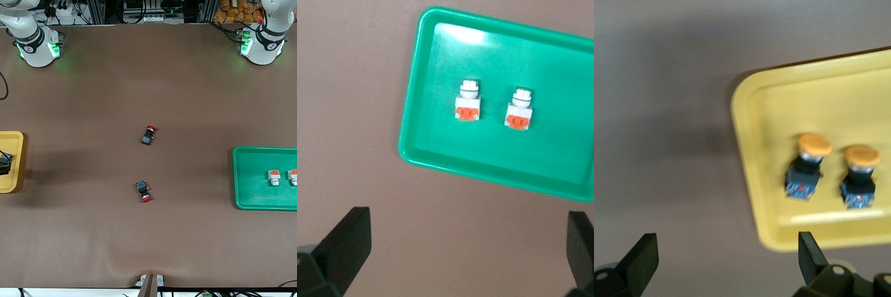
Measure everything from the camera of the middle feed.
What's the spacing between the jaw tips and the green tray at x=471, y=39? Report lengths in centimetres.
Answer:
roughly 39.6 centimetres
